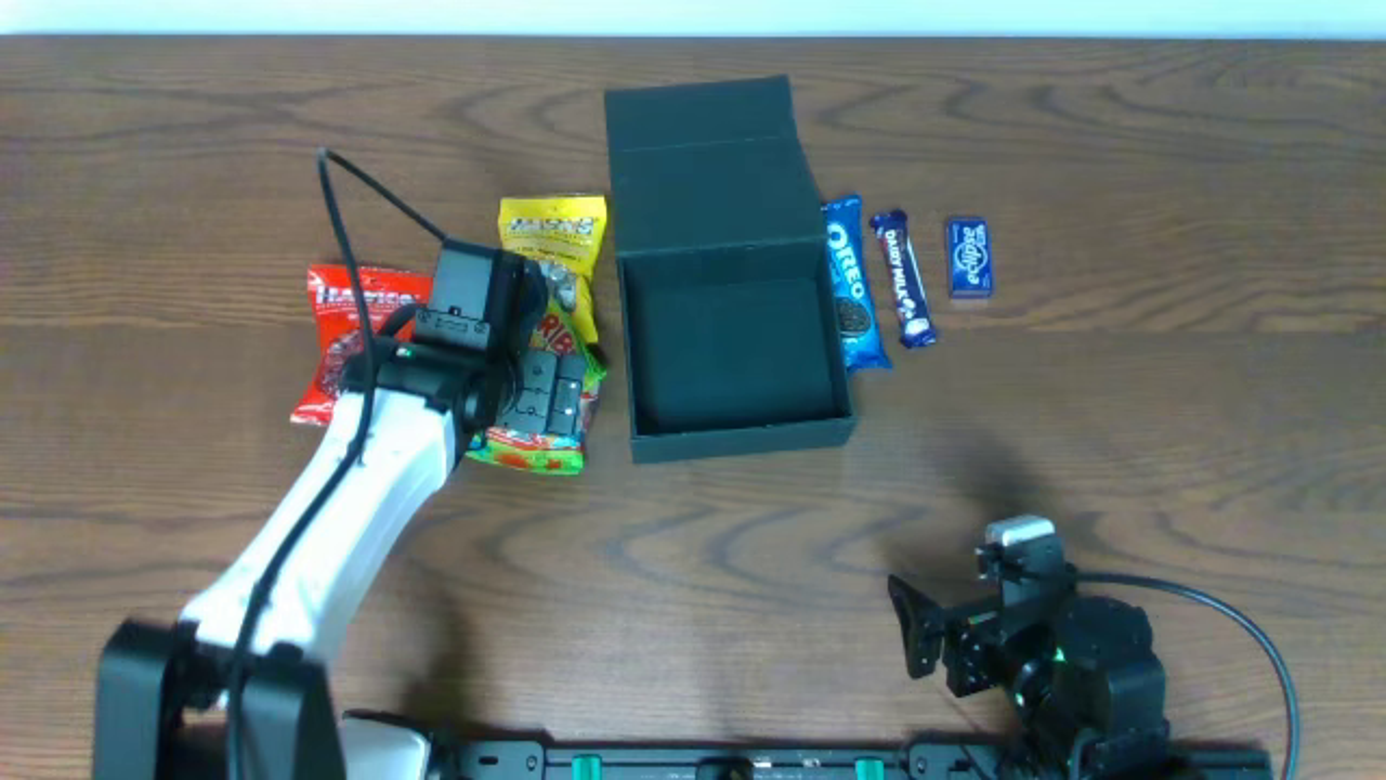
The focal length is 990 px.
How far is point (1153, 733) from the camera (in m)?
0.605
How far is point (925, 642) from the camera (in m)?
0.721
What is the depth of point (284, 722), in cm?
40.5
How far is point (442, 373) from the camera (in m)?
0.578
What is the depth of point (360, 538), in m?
0.489
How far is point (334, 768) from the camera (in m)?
0.461
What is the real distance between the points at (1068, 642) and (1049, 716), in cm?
8.4
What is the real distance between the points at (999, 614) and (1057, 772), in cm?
11.1
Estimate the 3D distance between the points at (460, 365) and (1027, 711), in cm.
44.6
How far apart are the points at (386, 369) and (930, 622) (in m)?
0.416
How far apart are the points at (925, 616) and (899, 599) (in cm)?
7.1
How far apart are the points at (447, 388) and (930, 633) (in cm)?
39.0
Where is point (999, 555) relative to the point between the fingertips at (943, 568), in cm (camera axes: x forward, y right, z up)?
0.4, 4.7, 1.0
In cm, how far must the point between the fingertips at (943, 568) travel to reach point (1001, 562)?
4.9
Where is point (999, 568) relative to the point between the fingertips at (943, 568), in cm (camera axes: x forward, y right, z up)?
0.8, 4.9, -0.1
